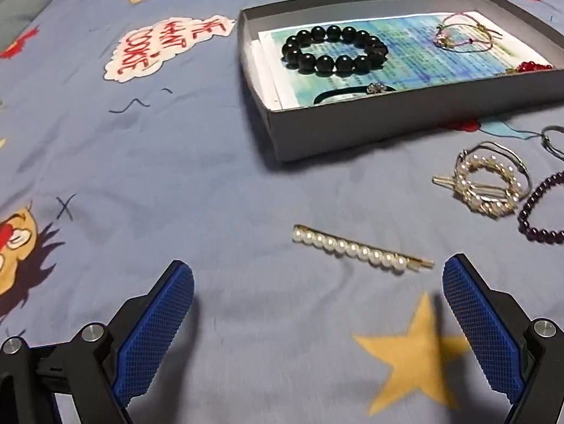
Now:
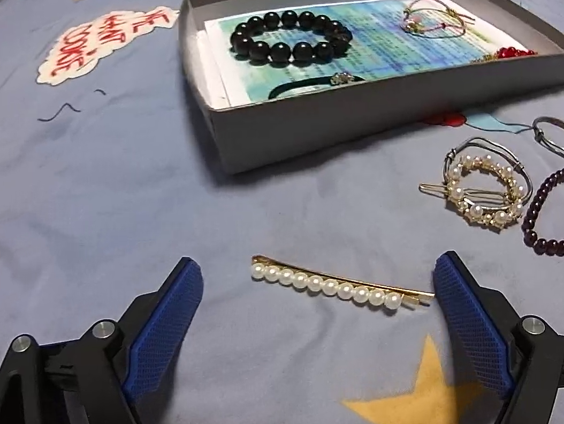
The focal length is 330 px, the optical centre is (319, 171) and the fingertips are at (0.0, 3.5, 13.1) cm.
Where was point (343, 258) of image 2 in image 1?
[363, 228]
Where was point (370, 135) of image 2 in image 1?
[396, 136]
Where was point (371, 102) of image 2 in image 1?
[399, 109]
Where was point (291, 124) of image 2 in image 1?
[331, 125]
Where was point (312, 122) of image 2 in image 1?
[348, 124]
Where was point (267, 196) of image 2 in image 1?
[308, 180]
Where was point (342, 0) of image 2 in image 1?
[381, 15]
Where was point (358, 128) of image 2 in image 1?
[387, 130]
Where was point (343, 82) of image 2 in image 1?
[377, 91]
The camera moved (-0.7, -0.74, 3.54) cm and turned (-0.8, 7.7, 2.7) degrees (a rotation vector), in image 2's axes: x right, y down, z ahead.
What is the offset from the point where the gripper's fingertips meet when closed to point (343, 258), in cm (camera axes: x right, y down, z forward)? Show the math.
Same point in image 1: (363, 228)
Lens distortion: small
Corrected for the turn = (363, 228) rotated by (0.8, -7.7, -2.7) degrees = (321, 222)
Disparity in y = 222 − 258 = -36 px
Pixels from centre = 222 − 171 = 51 px
Depth = (focal length × move down − pixels from centre × move ahead) / disparity = (330 × (-0.74) − 51 × 3.54) / (-36) = (-244.2 − 180.54) / (-36) = -424.74 / (-36) = 11.8 cm
Right of the camera = (x − centre x) × depth / focal length = (343 − 319) × 11.8 / 330 = 0.9 cm
Down from the camera = (y − centre y) × depth / focal length = (258 − 171) × 11.8 / 330 = 3.1 cm
Offset = (right, down, depth) − fingertips = (0.9, 3.1, 11.8) − (0.0, 3.5, 13.1) = (0.9, -0.4, -1.3) cm
Between the fingers? yes
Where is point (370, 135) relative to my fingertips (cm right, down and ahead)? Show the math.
Same point in image 1: (396, 136)
Lens distortion: small
Corrected for the turn = (396, 136) rotated by (0.8, -7.7, -2.7) degrees = (349, 130)
Disparity in x = 349 − 370 = -21 px
Pixels from centre = 349 − 319 = 30 px
Depth = (focal length × move right − pixels from centre × move ahead) / disparity = (330 × (-0.7) − 30 × 3.54) / (-21) = (-231 − 106.2) / (-21) = -337.2 / (-21) = 16.1 cm
Right of the camera = (x − centre x) × depth / focal length = (370 − 319) × 16.1 / 330 = 2.5 cm
Down from the camera = (y − centre y) × depth / focal length = (135 − 171) × 16.1 / 330 = -1.8 cm
Offset = (right, down, depth) − fingertips = (2.5, -1.8, 16.1) − (0.0, 3.5, 13.1) = (2.5, -5.3, 3.0) cm
Between the fingers? no
